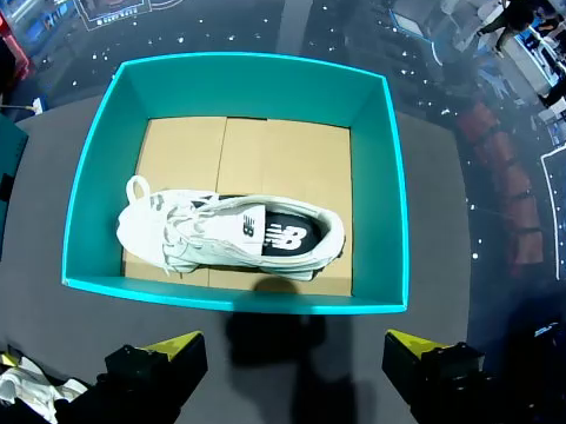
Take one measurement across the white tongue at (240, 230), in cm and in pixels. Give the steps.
Physical size ≈ 6.2 cm
Edges: (205, 230), (264, 230)
Size in pixels = 264 - 205 = 59 px
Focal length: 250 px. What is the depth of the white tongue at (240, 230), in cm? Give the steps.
Distance = focal length · physical size / size in pixels = 250 · 6.2 / 59 = 26.3 cm
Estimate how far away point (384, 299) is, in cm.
26.7
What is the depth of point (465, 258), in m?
0.418
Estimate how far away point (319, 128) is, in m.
0.384
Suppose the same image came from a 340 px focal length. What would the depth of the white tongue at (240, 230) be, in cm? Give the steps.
Distance = focal length · physical size / size in pixels = 340 · 6.2 / 59 = 35.7 cm
